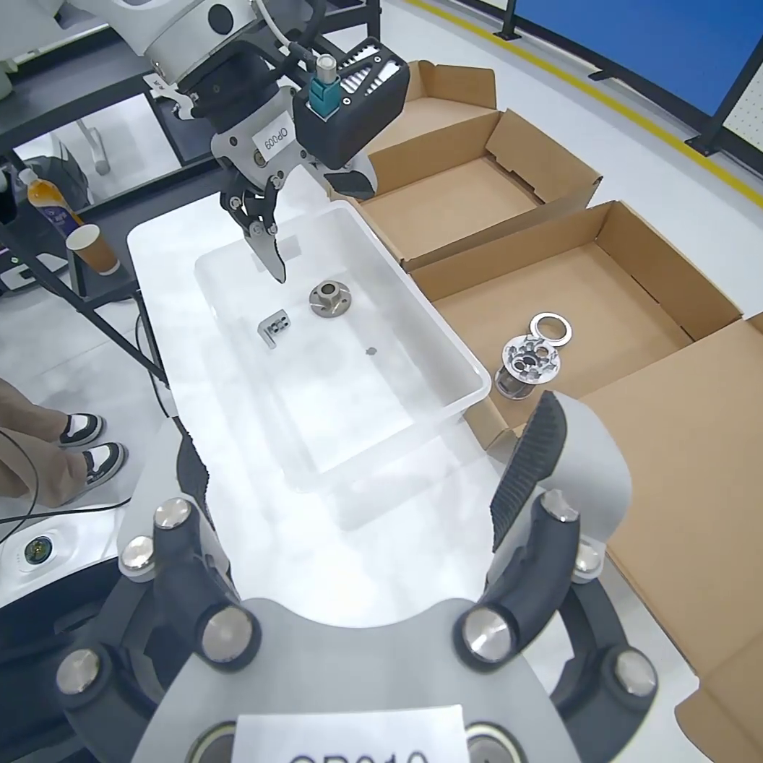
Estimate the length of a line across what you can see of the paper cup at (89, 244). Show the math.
Real size ~ 15.3 cm
Opposite edges: (75, 230), (115, 270)
Apparent size = sqrt((115 - 75)**2 + (270 - 230)**2) = 57 px
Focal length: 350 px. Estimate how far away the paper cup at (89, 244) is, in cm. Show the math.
Depth = focal length * real size / apparent size = 350 * 15.3 / 57 = 93.9 cm
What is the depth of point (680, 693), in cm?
25.8
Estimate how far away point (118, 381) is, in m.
1.184
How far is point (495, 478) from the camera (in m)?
0.351
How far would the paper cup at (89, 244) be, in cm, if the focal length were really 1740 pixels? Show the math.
Depth = focal length * real size / apparent size = 1740 * 15.3 / 57 = 467.1 cm
